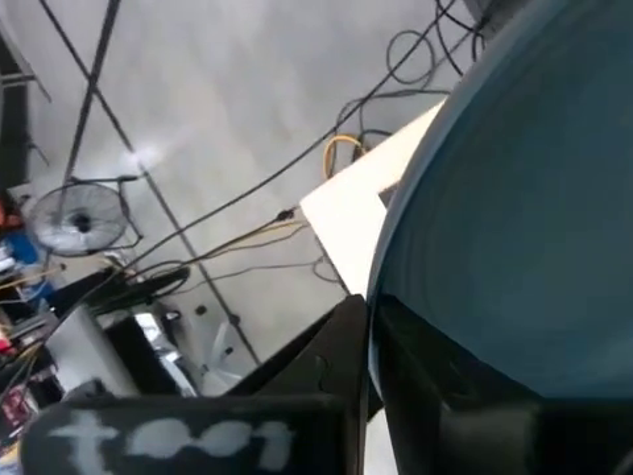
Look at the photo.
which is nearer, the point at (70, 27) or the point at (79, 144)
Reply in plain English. Looking at the point at (70, 27) and the point at (79, 144), the camera sits closer to the point at (70, 27).
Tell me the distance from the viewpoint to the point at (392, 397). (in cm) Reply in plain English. The depth of the point at (392, 397) is 9 cm.
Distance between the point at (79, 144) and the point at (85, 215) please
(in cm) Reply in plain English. The point at (79, 144) and the point at (85, 215) are 64 cm apart.
